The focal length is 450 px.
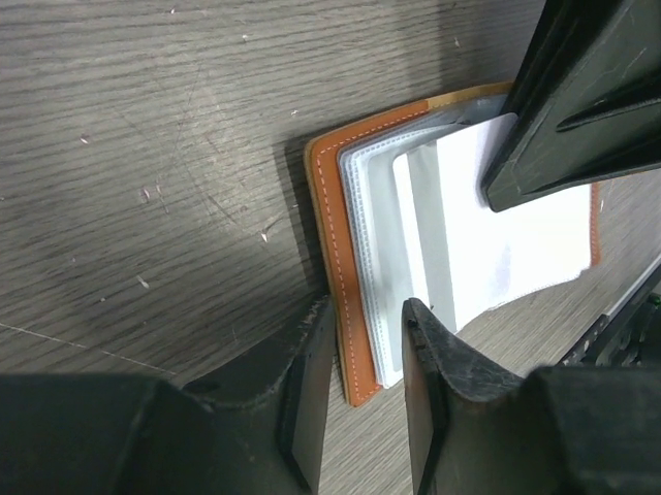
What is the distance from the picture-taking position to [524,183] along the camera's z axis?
0.15 m

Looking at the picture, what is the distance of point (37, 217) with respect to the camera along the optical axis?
0.10 meters

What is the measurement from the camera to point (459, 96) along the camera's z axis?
0.525 ft

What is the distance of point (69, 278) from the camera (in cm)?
10.5

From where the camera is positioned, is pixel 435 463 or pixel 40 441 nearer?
pixel 40 441

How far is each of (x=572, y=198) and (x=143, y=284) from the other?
0.17 m

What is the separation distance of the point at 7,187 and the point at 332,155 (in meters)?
0.08

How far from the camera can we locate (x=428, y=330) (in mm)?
104

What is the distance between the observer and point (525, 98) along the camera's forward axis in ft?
0.49

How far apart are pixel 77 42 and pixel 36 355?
0.224ft

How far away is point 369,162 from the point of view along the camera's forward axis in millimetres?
137

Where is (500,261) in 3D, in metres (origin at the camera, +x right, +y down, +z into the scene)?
(0.070, 0.006, 0.177)

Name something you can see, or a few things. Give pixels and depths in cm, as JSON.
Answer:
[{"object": "pale card", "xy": [524, 237], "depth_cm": 17.9}]

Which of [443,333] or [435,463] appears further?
[443,333]

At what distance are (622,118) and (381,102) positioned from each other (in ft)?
0.26

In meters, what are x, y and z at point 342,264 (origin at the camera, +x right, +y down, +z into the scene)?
(0.004, 0.005, 0.142)

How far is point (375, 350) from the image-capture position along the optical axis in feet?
0.53

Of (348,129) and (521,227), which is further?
(521,227)
